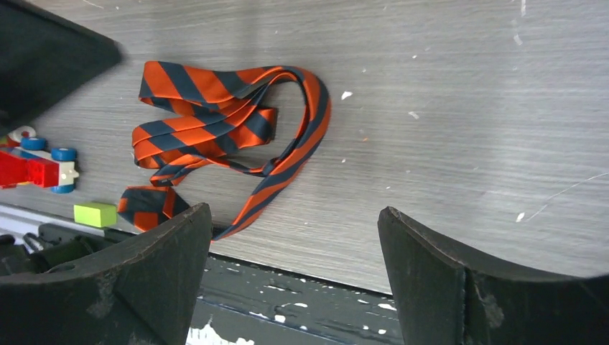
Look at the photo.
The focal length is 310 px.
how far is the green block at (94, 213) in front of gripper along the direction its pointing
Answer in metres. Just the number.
0.141
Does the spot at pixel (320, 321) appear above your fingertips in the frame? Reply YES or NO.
NO
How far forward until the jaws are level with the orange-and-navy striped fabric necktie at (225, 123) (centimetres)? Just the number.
16.3
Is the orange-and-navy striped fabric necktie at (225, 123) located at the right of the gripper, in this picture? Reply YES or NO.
NO
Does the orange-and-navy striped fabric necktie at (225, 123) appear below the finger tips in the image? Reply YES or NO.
NO
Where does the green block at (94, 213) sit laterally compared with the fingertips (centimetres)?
26.8 left
